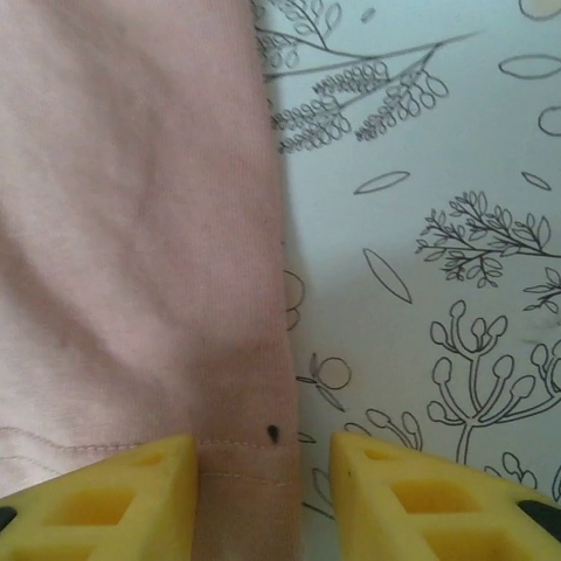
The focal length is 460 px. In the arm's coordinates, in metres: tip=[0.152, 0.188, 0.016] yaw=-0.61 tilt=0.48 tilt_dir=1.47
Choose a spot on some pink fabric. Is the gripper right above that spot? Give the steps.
Pink fabric: at (82, 281)
Spot straight below the gripper: (267, 448)
Error right in the image: about -0.042 m
Error up in the image: about 0.036 m
Image right, in the arm's axes = (cos(yaw), sin(yaw)) = (cos(-0.61), sin(-0.61)) = (0.820, -0.573)
Image up, in the arm's axes = (-sin(yaw), cos(yaw)) = (0.573, 0.820)
Move = error right * image right + error up * image up = -0.042 * (0.820, -0.573) + 0.036 * (0.573, 0.820) = (-0.014, 0.054) m
New position = tip + move = (0.152, 0.188) + (-0.014, 0.054) = (0.138, 0.242) m
Distance to move = sqrt((-0.014)^2 + 0.054^2) = 0.056 m
Lined up (within 0.02 m)? 0.056 >= 0.02, so no
